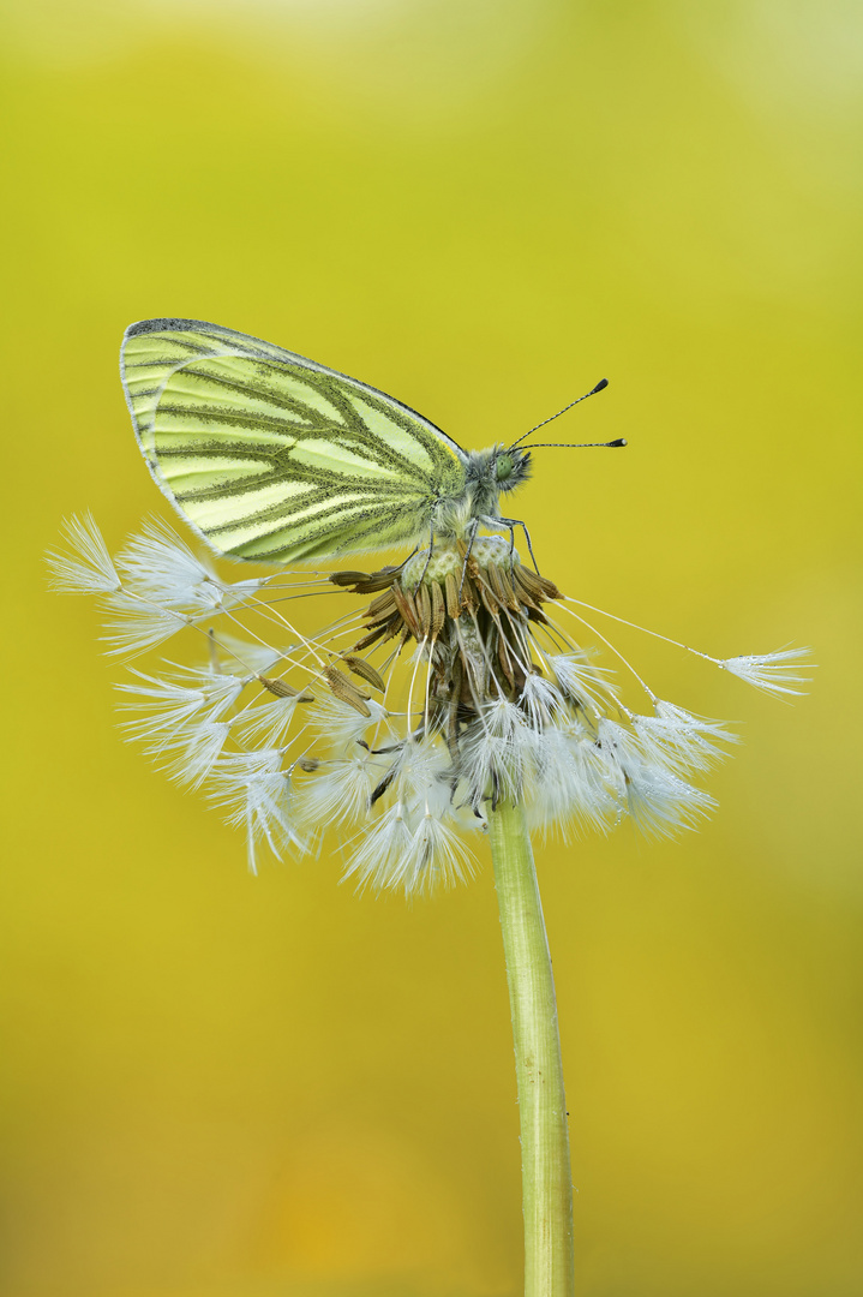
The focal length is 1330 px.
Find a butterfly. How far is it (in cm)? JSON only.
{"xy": [299, 452], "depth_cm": 8.3}
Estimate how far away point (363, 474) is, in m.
0.083
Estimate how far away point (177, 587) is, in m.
0.089
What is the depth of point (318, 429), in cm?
8.2
